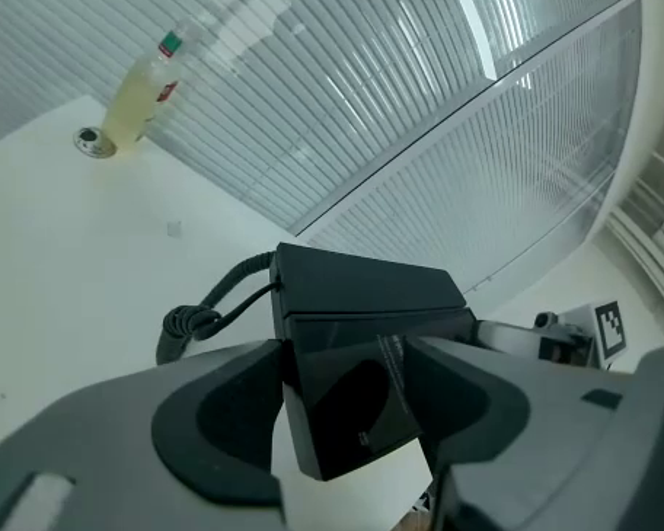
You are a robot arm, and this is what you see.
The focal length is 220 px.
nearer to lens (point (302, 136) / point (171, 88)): Point (171, 88).
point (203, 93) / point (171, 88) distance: 3.7 in.
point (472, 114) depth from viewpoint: 14.1 in.
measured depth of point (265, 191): 18.0 in.
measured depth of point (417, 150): 16.1 in.
